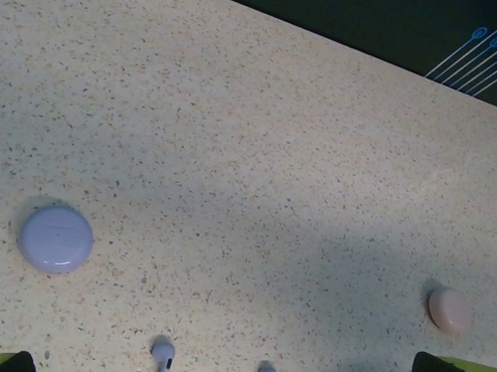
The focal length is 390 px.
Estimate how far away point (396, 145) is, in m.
0.503
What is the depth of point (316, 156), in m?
0.434
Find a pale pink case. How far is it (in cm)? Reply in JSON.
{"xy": [449, 309], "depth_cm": 41.1}
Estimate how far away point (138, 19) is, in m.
0.395
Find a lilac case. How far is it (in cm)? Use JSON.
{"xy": [55, 238], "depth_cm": 27.0}
